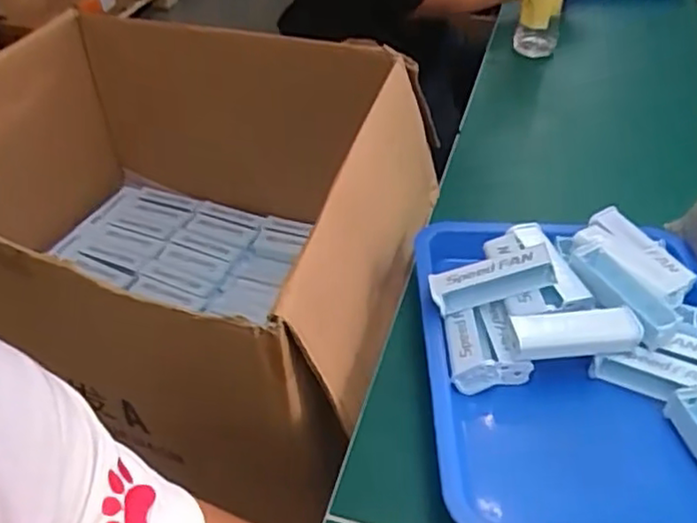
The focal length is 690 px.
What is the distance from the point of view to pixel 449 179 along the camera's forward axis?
90.1 centimetres

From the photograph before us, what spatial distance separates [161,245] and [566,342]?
57.5 cm

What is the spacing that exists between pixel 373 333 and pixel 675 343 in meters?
0.249

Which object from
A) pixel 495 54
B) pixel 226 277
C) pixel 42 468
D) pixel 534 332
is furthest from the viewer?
pixel 495 54

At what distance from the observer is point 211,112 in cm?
90.3

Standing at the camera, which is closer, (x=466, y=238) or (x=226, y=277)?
(x=466, y=238)

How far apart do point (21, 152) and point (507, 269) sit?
633mm

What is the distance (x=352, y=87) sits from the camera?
0.760m

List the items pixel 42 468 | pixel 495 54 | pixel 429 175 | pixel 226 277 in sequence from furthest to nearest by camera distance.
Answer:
pixel 495 54 → pixel 226 277 → pixel 429 175 → pixel 42 468

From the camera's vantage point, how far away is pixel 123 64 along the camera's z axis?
905mm

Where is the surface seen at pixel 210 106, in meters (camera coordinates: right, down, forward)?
(-0.181, -0.203, 0.898)

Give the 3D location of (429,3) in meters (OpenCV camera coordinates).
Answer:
(0.142, -0.452, 1.205)

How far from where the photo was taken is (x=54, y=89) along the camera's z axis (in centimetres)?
86.3

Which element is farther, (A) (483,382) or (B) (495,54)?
(B) (495,54)

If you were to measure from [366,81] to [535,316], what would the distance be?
0.333 metres

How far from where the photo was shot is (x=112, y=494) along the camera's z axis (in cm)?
28.5

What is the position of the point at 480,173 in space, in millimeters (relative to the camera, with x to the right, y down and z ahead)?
(174, -116, 904)

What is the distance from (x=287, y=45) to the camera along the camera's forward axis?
0.768 metres

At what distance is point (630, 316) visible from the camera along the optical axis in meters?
0.548

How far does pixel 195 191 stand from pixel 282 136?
0.607 ft

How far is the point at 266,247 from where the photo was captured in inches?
35.74

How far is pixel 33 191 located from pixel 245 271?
0.964 ft

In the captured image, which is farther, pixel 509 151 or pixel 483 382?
pixel 509 151
